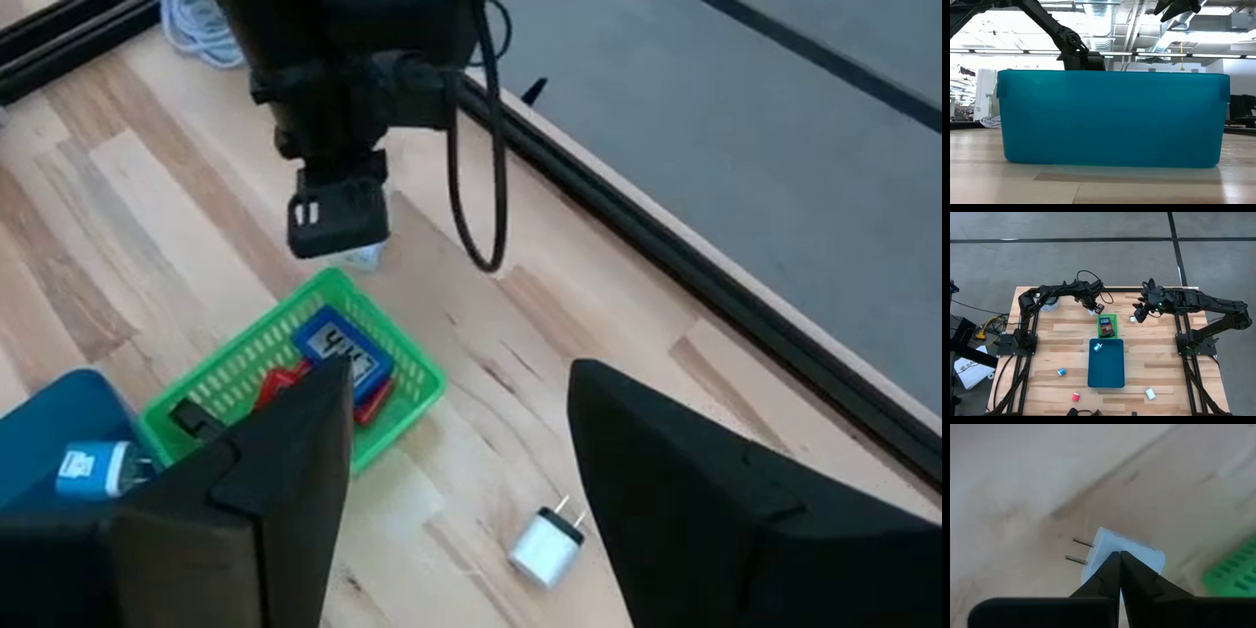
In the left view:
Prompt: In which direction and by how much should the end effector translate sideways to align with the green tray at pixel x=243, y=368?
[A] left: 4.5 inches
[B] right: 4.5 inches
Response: A

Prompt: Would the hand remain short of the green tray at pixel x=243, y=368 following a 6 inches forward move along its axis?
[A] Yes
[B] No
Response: A

